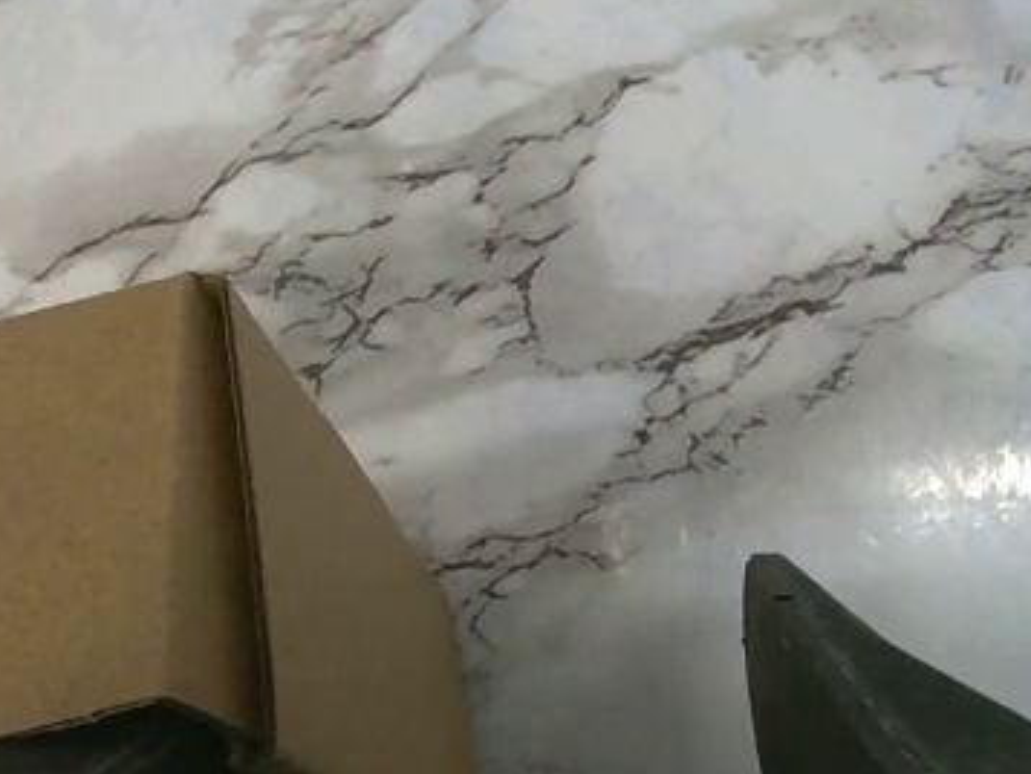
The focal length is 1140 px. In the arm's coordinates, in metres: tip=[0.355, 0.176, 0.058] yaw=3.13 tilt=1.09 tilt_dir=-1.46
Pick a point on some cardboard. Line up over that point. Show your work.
Cardboard: at (67, 515)
Going straight down, the gripper lands at: (604, 603)
Offset right in the picture ~ -0.026 m
Offset up in the picture ~ 0.003 m
Picture right, in the arm's axes = (cos(yaw), sin(yaw)) = (cos(3.13), sin(3.13)) = (-1.000, 0.012)
Picture up, in the arm's axes = (-sin(yaw), cos(yaw)) = (-0.012, -1.000)
Move = offset right * picture right + offset up * picture up = -0.026 * (-1.000, 0.012) + 0.003 * (-0.012, -1.000) = (0.026, -0.003) m
Target = tip + move = (0.355, 0.176) + (0.026, -0.003) = (0.381, 0.173) m
Length of the move = sqrt(0.026**2 + (-0.003)**2) = 0.026 m
Lined up before the move (within 0.02 m)? 0.026 >= 0.02, so no
